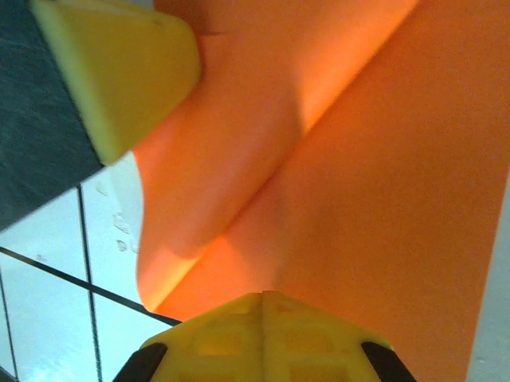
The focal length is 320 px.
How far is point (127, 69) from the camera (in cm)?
7.0
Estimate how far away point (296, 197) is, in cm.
8.8
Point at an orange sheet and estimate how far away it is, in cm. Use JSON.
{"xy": [370, 227], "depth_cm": 7.8}
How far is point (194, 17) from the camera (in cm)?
9.1
